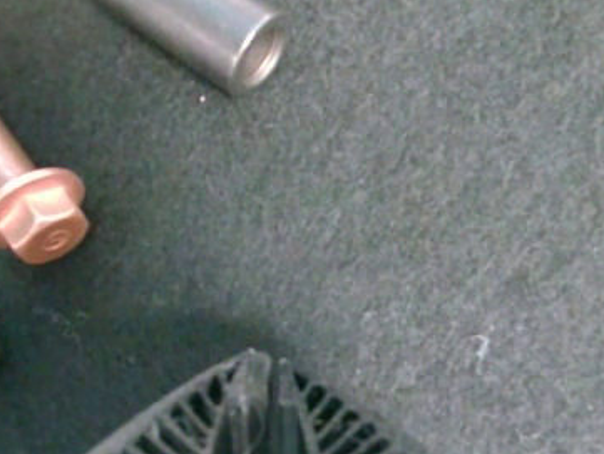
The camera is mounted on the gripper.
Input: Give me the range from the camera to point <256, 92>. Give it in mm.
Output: 149 mm.
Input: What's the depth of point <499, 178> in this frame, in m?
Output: I'd say 0.137 m.
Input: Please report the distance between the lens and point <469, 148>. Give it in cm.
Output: I'd say 13.9 cm.
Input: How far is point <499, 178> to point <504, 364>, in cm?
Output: That's roughly 3.4 cm.
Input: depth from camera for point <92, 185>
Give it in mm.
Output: 152 mm or so.
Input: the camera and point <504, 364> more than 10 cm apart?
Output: Yes
